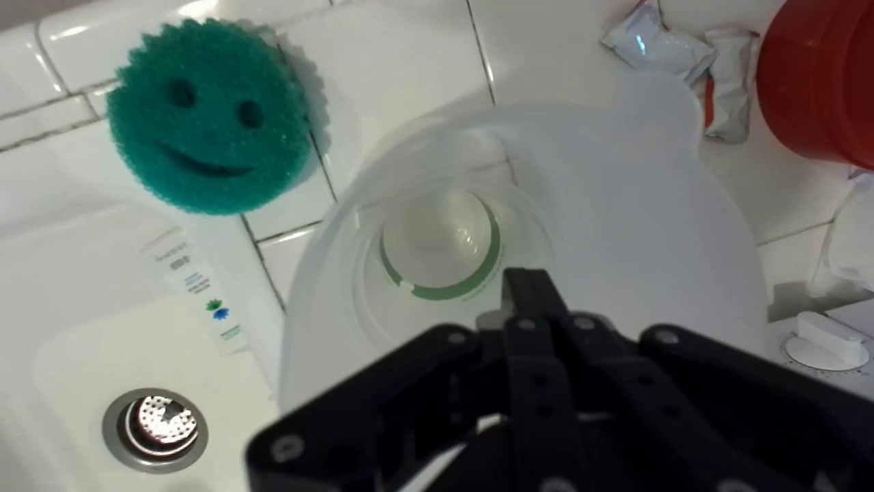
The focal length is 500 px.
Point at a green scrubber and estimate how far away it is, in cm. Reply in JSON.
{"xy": [207, 104], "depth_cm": 25.3}
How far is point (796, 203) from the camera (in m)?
0.344
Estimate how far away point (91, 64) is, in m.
0.276
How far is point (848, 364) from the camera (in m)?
0.282
